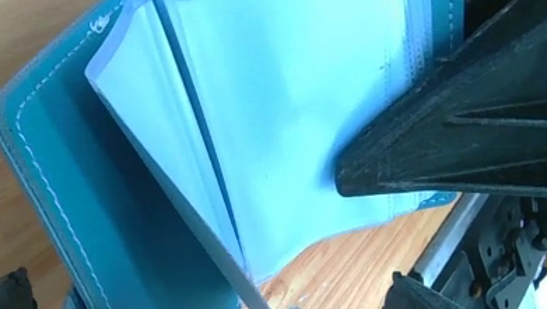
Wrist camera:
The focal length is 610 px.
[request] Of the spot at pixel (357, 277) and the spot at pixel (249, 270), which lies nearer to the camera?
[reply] spot at pixel (249, 270)
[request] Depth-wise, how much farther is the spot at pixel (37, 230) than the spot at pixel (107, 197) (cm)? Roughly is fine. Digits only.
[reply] 5
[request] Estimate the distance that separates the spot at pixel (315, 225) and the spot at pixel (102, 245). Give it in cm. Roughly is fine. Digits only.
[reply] 8
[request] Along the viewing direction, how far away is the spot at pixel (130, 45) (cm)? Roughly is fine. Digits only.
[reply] 14
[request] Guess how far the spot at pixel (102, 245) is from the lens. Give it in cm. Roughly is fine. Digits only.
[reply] 12
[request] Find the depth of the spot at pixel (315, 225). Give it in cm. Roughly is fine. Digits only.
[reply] 19
